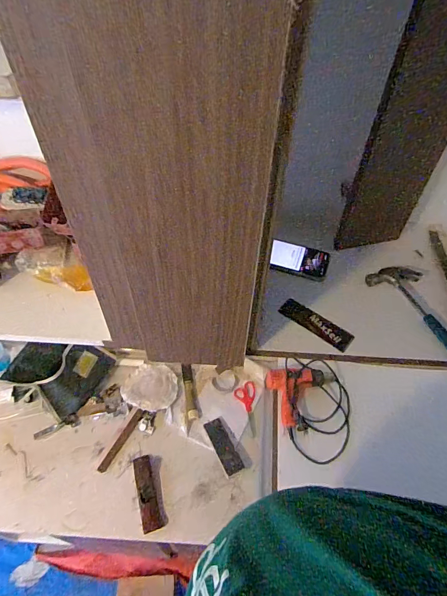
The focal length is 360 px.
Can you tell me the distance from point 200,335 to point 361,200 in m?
0.40

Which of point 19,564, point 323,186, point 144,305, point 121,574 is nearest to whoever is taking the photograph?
point 144,305

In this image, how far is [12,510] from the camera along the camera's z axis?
101.1 cm

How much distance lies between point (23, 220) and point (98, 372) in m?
0.66

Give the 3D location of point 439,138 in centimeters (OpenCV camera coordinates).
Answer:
(35.5, -26.3, 58.9)

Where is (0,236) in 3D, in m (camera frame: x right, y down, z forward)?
(-0.400, -0.110, 0.644)

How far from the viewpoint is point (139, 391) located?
1.17 meters

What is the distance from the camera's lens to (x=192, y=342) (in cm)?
55.3

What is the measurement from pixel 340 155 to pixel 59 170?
19.24 inches

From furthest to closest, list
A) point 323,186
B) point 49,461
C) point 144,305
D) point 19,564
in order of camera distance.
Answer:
point 19,564, point 49,461, point 323,186, point 144,305

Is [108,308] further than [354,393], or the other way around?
[354,393]

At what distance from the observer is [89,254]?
454 mm

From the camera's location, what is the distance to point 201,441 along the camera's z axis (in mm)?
1108

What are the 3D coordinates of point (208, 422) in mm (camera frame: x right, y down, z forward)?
(-47, 398, 1150)

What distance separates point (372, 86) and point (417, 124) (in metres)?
0.10

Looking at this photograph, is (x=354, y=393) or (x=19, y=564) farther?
(x=19, y=564)

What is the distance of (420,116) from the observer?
562 mm

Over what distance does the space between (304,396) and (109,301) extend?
2.712 feet

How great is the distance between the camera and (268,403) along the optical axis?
1.17 metres

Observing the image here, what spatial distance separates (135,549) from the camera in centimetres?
147.5

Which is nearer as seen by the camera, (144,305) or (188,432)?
(144,305)

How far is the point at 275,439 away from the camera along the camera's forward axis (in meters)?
1.09

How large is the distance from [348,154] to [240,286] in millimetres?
363
